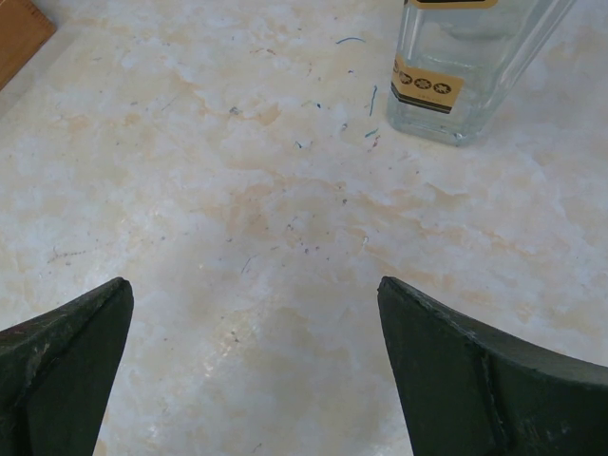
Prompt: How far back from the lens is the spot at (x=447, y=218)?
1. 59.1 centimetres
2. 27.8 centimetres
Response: 2

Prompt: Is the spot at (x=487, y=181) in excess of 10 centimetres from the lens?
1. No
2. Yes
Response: 2

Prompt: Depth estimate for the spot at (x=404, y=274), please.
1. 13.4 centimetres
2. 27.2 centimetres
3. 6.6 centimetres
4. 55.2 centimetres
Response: 2

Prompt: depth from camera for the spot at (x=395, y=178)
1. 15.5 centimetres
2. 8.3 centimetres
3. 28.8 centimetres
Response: 3

